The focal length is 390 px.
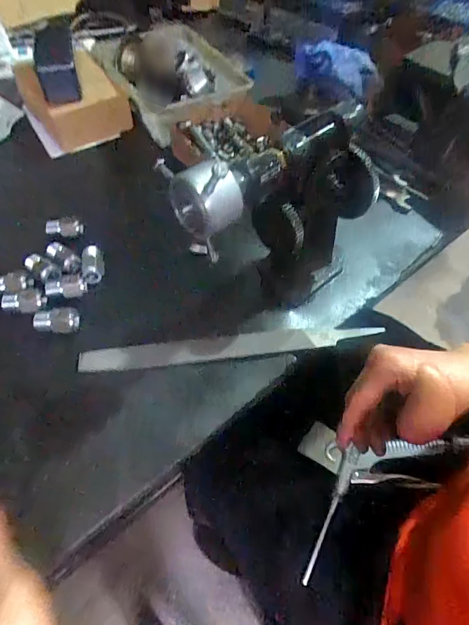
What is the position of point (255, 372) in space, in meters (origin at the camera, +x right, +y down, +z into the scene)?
(0.021, 0.059, 0.384)

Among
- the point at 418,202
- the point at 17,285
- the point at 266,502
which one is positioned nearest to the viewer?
the point at 17,285

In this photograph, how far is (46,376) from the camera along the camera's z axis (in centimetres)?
37.0

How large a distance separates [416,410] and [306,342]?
126 mm

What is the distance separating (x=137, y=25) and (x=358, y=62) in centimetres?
49.7

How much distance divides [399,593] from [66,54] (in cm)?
79.0

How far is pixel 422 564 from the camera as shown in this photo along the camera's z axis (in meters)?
0.336

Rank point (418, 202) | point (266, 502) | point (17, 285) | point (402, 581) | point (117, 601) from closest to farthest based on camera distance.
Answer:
point (402, 581) → point (17, 285) → point (266, 502) → point (418, 202) → point (117, 601)

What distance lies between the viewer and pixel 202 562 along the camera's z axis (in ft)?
2.567

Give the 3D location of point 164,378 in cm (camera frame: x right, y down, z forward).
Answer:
(-6.6, 6.2, 36.8)

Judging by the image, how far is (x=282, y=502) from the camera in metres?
0.480

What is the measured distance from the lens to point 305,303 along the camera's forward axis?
1.420 feet

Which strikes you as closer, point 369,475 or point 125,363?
point 125,363

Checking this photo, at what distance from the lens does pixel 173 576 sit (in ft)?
2.497

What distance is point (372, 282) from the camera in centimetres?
45.9

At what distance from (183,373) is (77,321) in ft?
0.407

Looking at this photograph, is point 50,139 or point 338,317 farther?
point 50,139

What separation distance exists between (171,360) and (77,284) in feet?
0.449

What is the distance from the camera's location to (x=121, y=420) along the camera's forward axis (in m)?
0.349

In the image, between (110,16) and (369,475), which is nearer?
(369,475)

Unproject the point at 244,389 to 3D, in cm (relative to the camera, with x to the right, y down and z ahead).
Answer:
(1.0, 7.4, 37.5)

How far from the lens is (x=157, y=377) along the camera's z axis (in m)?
0.368

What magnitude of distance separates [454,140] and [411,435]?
464 mm
